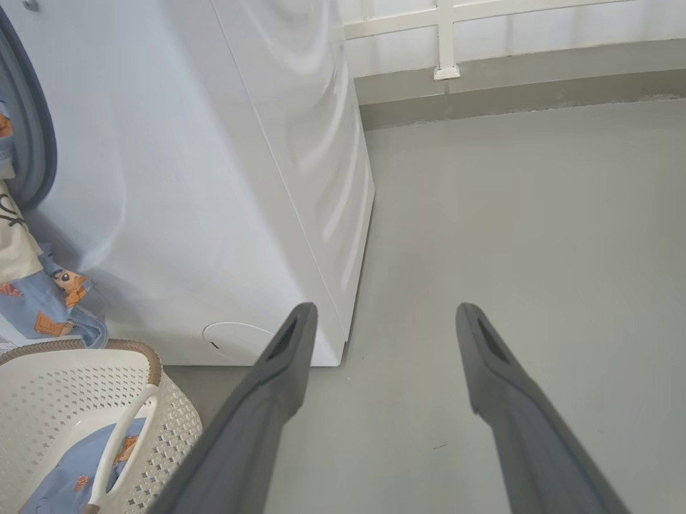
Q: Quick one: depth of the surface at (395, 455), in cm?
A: 38.2cm.
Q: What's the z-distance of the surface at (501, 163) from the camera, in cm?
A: 72.1cm.
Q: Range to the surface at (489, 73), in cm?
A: 91.1cm.
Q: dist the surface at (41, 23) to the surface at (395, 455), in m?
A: 0.467m.
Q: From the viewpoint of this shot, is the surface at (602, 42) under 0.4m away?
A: No.
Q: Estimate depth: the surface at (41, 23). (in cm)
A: 22.0cm.
